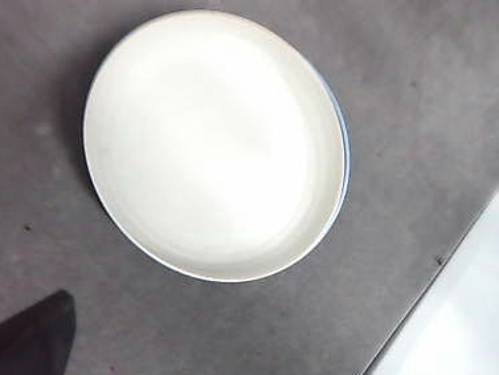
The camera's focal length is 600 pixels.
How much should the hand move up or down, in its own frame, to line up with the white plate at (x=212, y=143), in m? 0.080 m down
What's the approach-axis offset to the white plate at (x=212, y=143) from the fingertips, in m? 0.334 m
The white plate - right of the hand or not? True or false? false
